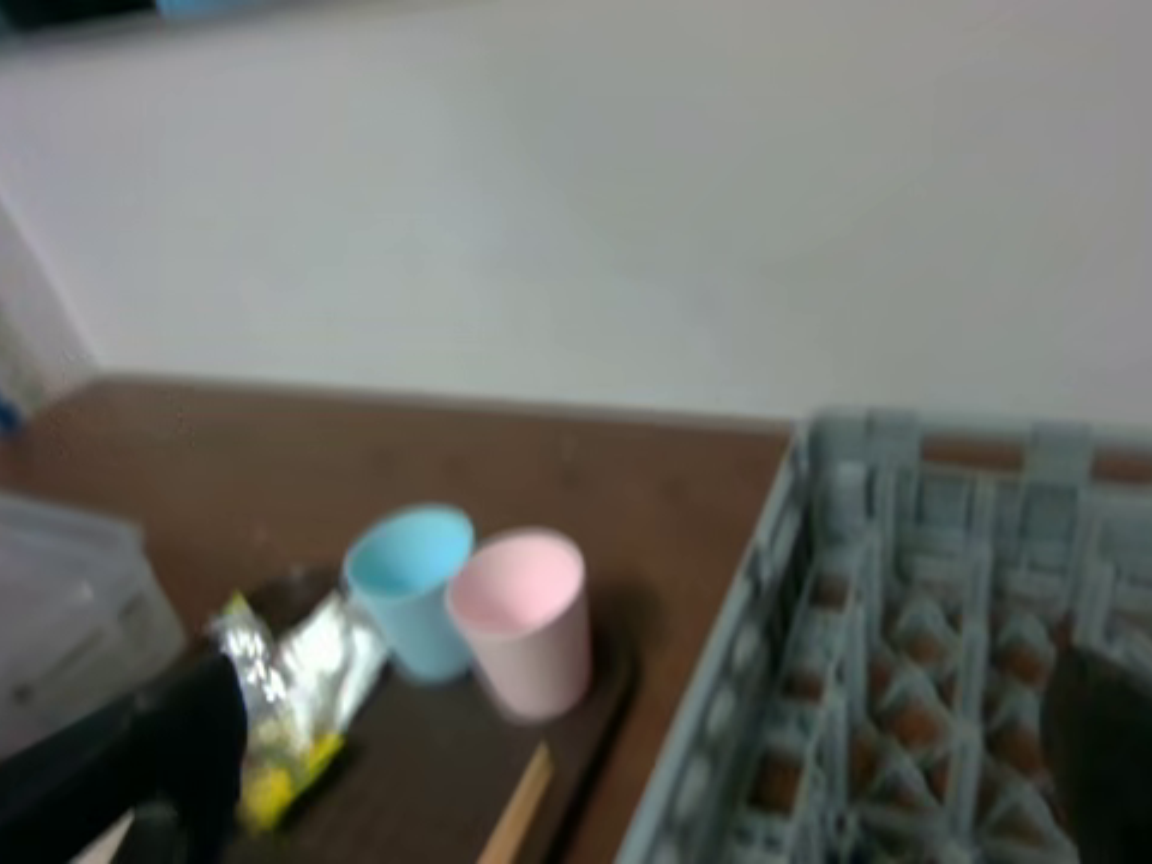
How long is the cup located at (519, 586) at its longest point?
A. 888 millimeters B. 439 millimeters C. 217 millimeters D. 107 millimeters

D. 107 millimeters

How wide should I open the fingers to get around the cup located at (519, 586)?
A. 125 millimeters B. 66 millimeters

B. 66 millimeters

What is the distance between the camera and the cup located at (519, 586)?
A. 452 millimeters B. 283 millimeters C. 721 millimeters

A. 452 millimeters

